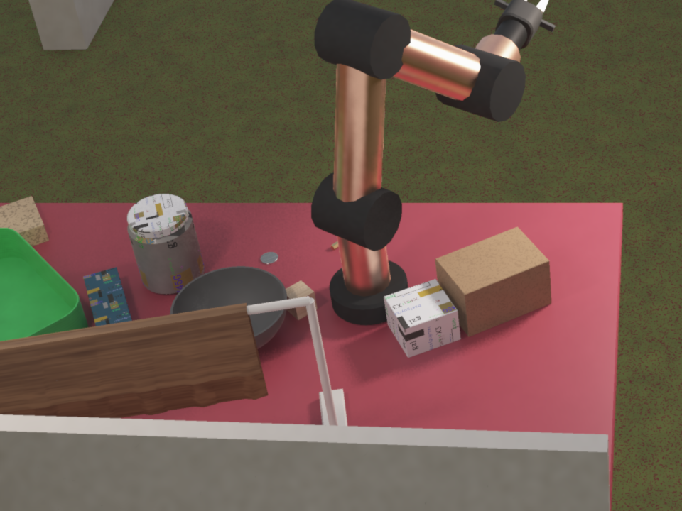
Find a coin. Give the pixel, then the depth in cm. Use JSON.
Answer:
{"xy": [269, 257], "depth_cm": 205.0}

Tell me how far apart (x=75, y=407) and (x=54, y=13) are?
8.247 feet

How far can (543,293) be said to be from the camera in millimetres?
1887

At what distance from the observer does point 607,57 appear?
371.6 cm

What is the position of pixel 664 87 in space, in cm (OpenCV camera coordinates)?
(78.9, -41.0, 358.1)

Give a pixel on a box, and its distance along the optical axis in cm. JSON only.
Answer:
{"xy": [495, 280], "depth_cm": 184.2}

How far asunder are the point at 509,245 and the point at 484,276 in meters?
0.066

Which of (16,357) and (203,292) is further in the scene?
(203,292)

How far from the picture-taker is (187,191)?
3510mm

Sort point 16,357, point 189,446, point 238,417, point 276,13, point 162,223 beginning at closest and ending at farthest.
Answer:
point 189,446
point 16,357
point 238,417
point 162,223
point 276,13

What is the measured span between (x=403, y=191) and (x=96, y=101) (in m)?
0.961

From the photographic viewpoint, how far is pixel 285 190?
11.354 feet

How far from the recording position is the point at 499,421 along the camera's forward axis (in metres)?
1.755

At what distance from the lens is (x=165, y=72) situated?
12.935 ft

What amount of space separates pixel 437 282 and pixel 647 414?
40.17 inches

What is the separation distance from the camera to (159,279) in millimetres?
1998

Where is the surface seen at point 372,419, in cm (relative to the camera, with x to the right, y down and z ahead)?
(3.8, 19.9, 178.7)

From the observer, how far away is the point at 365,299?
75.04 inches

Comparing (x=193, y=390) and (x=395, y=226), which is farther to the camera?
(x=395, y=226)
